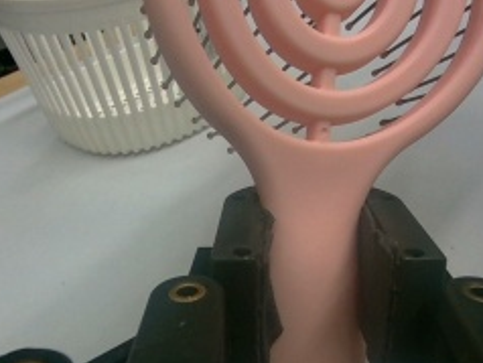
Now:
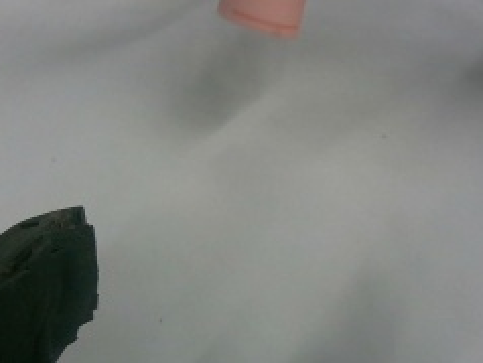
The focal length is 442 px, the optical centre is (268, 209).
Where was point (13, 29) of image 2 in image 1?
[104, 207]
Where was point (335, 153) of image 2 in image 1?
hidden
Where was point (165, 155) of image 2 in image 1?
hidden
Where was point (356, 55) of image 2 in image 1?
[411, 166]
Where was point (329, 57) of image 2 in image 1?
[384, 174]
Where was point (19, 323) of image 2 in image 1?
on the gripper
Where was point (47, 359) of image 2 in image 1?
on the gripper
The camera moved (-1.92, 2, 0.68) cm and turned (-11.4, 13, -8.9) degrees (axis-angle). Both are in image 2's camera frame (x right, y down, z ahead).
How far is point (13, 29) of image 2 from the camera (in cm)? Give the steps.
Same point in image 1: (104, 207)
Lens distortion: small
With the camera's turn undone = (104, 207) rotated by (11.4, -13, 8.9) degrees = (-20, 74)
Parallax in y = 74 - 29 = 45 px
Pixels from centre = 74 - 209 = -135 px
Depth = (focal length * move down - pixels from centre * move ahead) / parallax = (442 * 2 - (-135) * 0.68) / 45 = (884 - (-91.8)) / 45 = 975.8 / 45 = 21.7 cm
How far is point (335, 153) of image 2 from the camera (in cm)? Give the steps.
Same point in image 1: hidden, so can't triangulate
Depth by eye ≈ 20.2 cm
